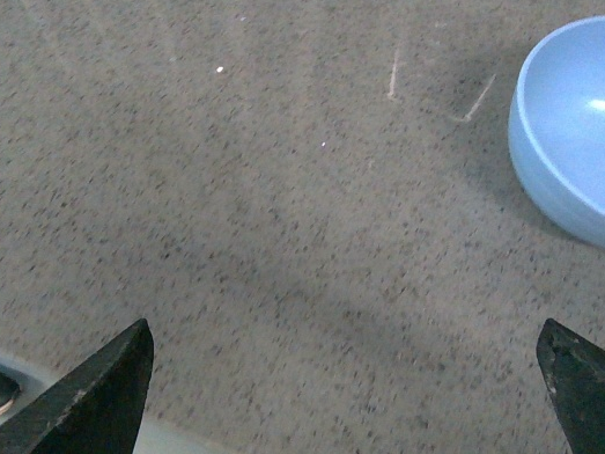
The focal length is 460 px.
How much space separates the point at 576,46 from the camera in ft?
0.835

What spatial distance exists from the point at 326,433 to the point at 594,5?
1.157 feet

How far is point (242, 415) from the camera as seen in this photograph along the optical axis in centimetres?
20.7

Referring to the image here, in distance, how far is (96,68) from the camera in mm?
309

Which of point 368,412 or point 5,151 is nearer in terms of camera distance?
point 368,412

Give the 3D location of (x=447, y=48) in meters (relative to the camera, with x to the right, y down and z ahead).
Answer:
(0.099, -0.122, 0.319)

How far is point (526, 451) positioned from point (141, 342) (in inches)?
7.29

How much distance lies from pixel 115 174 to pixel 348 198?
0.136 metres

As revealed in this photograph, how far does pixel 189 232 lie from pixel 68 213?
7.0 cm

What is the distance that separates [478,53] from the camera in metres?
0.317

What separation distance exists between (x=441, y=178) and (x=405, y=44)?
11.1 centimetres

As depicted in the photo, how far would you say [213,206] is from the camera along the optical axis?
0.258 metres

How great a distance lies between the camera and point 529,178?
226 mm

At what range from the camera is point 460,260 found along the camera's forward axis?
0.243 metres

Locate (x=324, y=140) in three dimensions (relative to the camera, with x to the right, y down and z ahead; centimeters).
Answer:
(1.3, -5.2, 28.0)

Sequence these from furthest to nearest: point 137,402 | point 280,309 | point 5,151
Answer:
1. point 5,151
2. point 280,309
3. point 137,402

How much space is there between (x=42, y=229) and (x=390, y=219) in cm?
19.2

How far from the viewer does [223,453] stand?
20.1 cm

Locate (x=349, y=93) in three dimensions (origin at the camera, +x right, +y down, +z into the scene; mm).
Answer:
(30, -86, 299)

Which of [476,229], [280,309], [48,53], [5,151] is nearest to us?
[280,309]

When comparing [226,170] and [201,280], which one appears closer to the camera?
[201,280]

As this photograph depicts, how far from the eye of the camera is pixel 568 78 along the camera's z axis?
10.53 inches

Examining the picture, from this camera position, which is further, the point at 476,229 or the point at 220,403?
the point at 476,229
